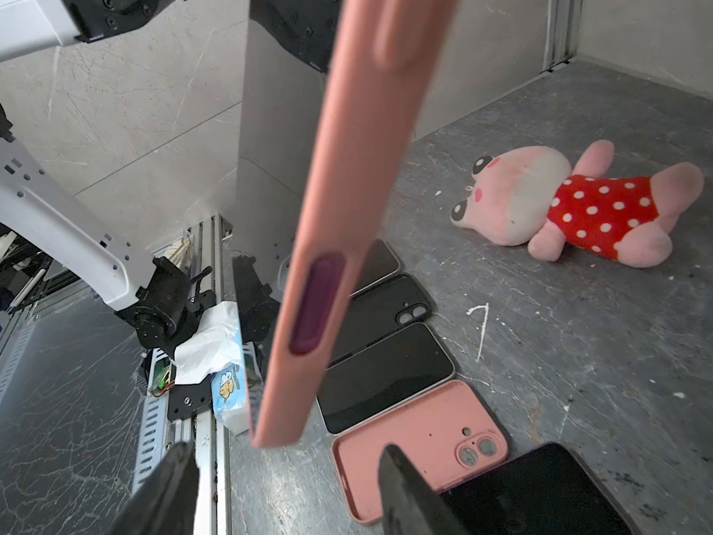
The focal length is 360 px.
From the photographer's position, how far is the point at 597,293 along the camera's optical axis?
0.413 m

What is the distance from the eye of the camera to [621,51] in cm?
64.1

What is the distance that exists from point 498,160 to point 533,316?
6.63 inches

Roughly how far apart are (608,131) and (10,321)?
3.876 ft

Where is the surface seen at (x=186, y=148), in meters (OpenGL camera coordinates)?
(-0.324, 0.210, -0.617)

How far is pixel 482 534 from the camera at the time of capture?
1.017ft

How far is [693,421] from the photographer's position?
33.2 centimetres

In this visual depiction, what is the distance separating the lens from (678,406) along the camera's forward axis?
34.0 centimetres

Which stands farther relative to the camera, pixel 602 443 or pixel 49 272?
pixel 49 272

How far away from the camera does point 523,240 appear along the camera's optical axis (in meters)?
0.446

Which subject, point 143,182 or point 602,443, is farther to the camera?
point 143,182

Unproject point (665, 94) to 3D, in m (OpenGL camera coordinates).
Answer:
(0.411, 0.222, -0.570)

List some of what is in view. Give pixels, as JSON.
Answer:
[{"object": "pink phone case", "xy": [350, 185]}]

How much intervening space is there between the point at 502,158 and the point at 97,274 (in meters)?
0.478

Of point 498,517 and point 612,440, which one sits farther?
point 612,440

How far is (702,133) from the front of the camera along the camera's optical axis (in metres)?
0.511

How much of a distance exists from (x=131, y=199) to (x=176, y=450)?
0.707 metres

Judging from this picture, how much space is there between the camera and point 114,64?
50.2 cm
